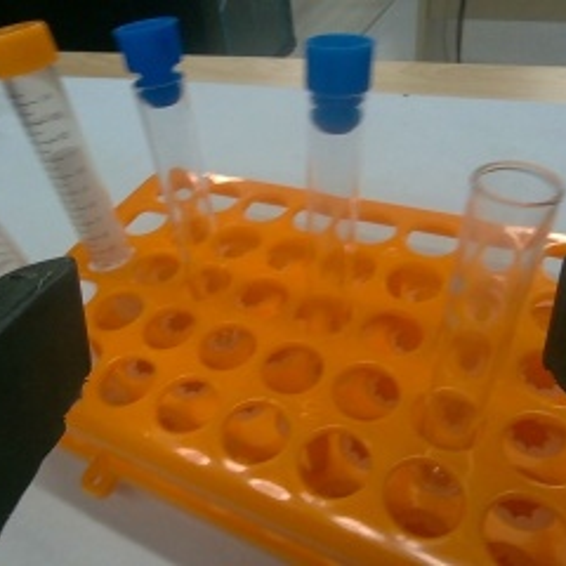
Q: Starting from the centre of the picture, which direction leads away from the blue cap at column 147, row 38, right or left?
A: right
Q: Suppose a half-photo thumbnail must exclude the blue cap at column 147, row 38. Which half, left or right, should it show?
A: right
